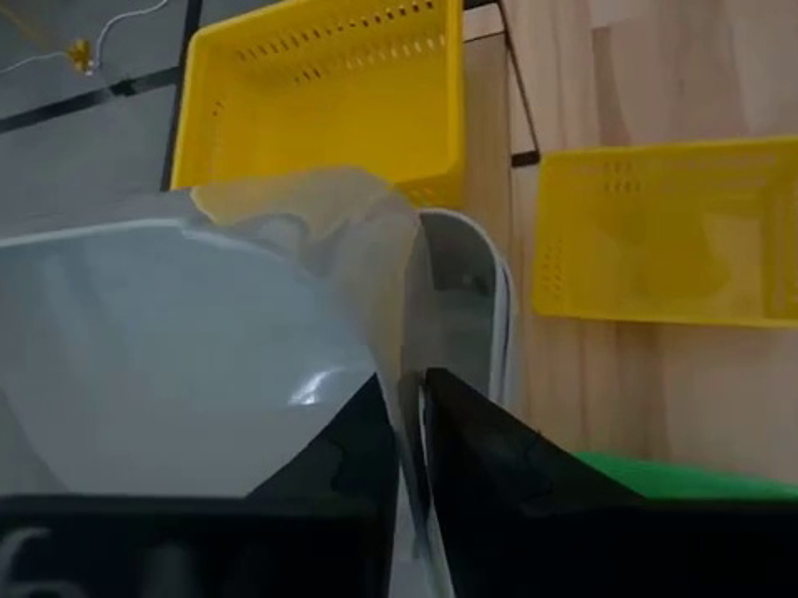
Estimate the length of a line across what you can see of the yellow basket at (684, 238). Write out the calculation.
Real size: about 11.3 cm
Edges: (679, 145), (679, 321)
Size in the image = 321 - 145 = 176 px
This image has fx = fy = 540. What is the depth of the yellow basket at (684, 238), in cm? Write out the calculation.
Depth = focal length * real size / size in the image = 540 * 11.3 / 176 = 34.7 cm
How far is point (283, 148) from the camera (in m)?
0.330
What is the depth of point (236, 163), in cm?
32.4
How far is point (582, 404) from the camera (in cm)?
36.7
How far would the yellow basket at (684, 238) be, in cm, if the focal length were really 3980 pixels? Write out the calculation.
Depth = focal length * real size / size in the image = 3980 * 11.3 / 176 = 255.5 cm
